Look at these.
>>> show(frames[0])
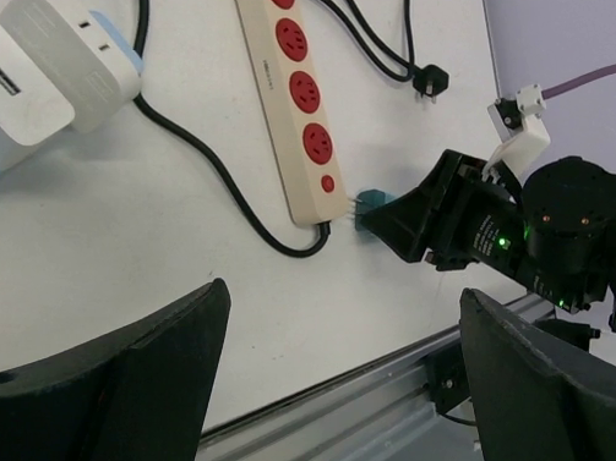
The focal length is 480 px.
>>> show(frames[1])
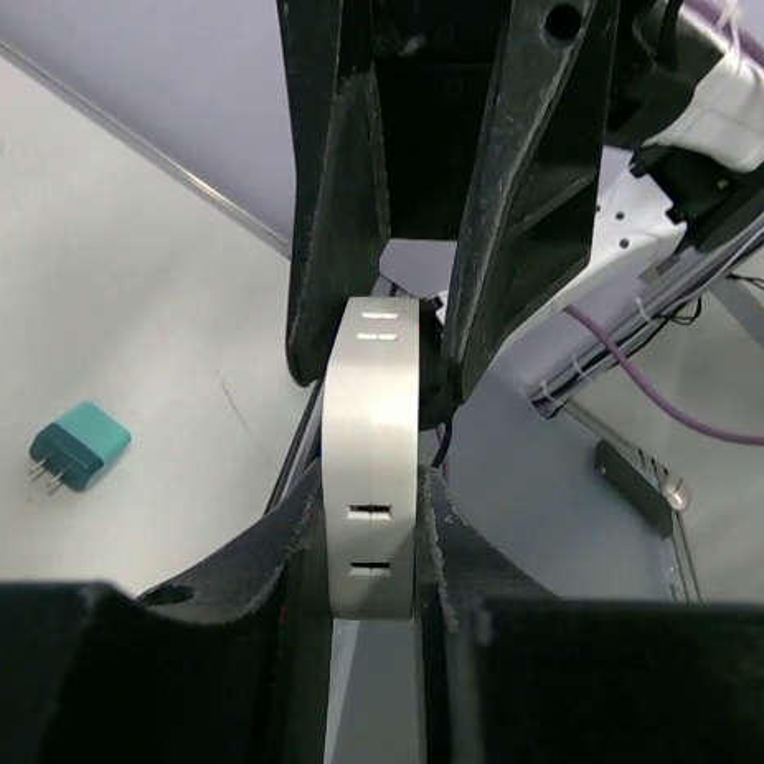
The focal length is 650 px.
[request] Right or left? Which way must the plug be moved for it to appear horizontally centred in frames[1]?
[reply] right
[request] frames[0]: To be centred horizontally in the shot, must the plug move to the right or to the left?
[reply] left
